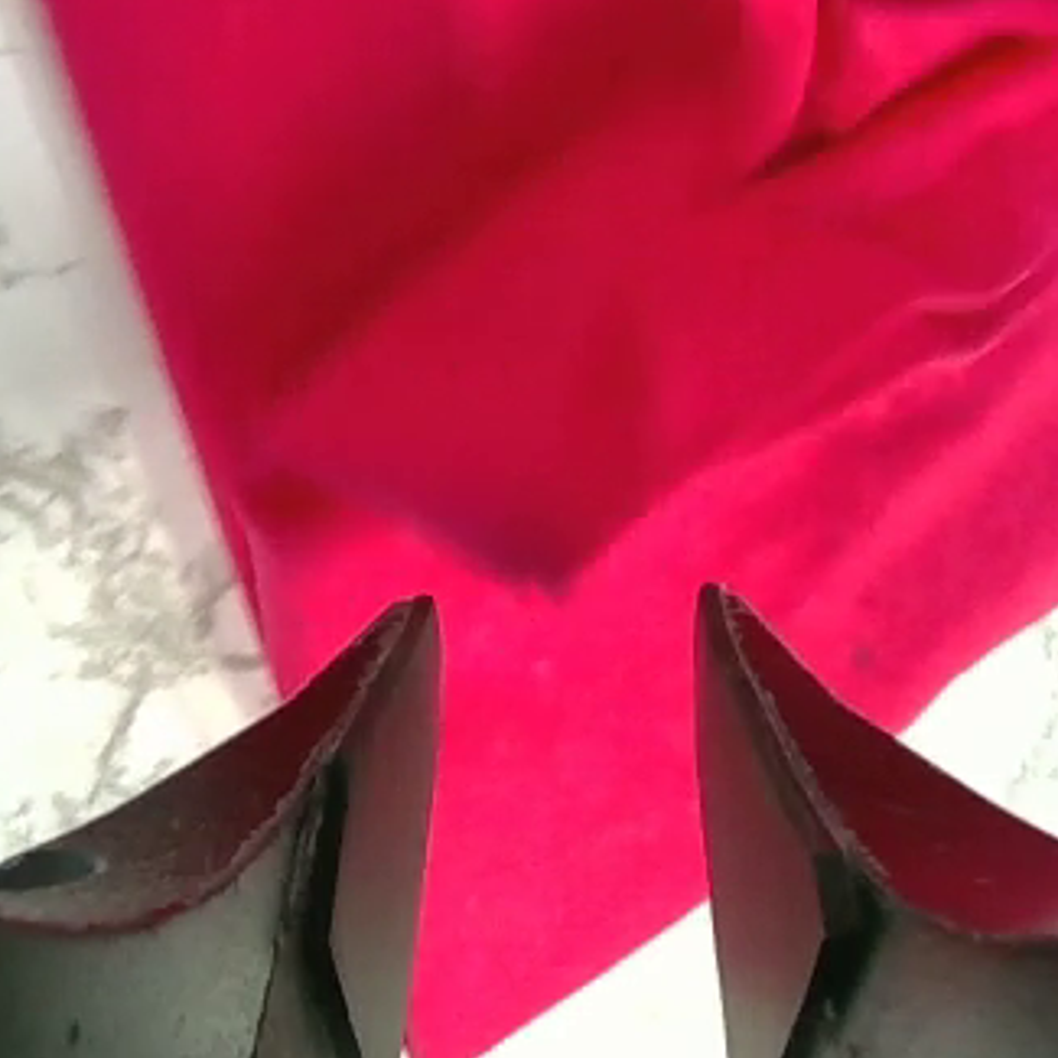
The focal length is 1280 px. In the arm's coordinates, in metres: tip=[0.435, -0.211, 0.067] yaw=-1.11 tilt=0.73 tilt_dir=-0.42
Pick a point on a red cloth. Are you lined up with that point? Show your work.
Red cloth: pixel (668, 122)
Where the gripper would land if it went straight down: (482, 567)
Offset right in the picture ≈ 0.043 m
Offset up in the picture ≈ 0.049 m
Picture right, in the arm's axes = (cos(yaw), sin(yaw)) = (cos(-1.11), sin(-1.11)) = (0.445, -0.896)
Picture up, in the arm's axes = (-sin(yaw), cos(yaw)) = (0.896, 0.445)
Move = offset right × picture right + offset up × picture up = 0.043 × (0.445, -0.896) + 0.049 × (0.896, 0.445) = (0.063, -0.017) m
New position = tip + move = (0.435, -0.211) + (0.063, -0.017) = (0.498, -0.228) m
Length of the move = √(0.063² + (-0.017)²) = 0.065 m
Lined up (within 0.02 m)? 0.065 ≥ 0.02, so no
